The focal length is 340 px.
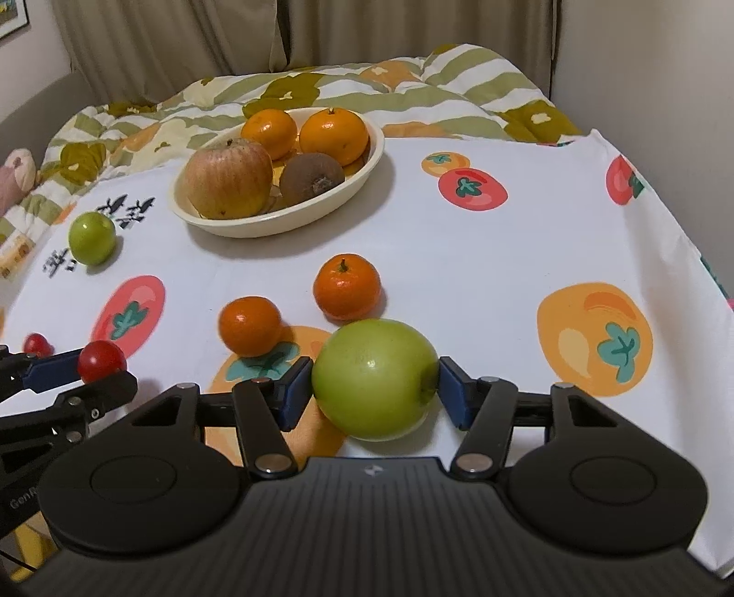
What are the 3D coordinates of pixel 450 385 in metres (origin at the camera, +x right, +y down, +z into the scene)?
(0.028, 0.036, 0.115)

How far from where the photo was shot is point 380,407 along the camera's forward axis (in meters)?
0.113

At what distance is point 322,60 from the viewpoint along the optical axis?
1137mm

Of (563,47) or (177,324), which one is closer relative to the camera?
(177,324)

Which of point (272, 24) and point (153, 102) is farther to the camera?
point (153, 102)

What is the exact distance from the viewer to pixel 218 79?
1056 mm

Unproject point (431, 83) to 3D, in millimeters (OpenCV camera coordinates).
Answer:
(188, -626, 935)

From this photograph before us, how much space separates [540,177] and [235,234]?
0.270 metres

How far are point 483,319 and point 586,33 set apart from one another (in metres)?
1.176

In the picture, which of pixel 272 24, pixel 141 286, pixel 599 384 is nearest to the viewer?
pixel 599 384

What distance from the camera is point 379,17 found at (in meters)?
1.001

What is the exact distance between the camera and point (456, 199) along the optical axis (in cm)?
26.8

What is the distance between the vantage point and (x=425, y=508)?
0.046 m

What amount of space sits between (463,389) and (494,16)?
142.1cm

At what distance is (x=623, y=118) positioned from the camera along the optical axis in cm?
69.2

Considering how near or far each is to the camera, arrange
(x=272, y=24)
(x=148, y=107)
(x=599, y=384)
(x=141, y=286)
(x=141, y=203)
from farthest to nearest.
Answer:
1. (x=148, y=107)
2. (x=272, y=24)
3. (x=141, y=203)
4. (x=141, y=286)
5. (x=599, y=384)

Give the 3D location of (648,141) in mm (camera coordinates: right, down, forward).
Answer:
(711, -362, 603)

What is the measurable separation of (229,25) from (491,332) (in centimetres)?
135.2

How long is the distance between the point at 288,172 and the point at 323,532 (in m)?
0.243

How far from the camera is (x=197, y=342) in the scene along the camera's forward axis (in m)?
0.200

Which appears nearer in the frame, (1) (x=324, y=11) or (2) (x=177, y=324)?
(2) (x=177, y=324)

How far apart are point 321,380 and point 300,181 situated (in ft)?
0.522

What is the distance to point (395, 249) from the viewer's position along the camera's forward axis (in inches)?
9.33
